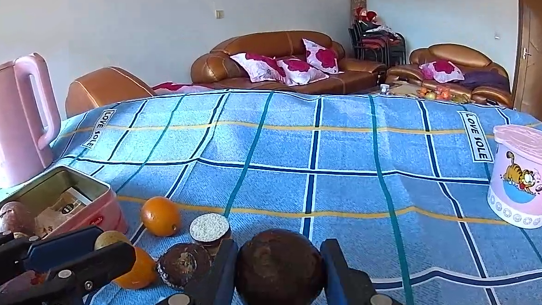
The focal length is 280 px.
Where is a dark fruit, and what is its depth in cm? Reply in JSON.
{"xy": [280, 280], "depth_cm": 9.7}
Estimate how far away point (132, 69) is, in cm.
210.2
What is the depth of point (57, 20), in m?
1.469
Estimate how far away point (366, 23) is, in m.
3.421
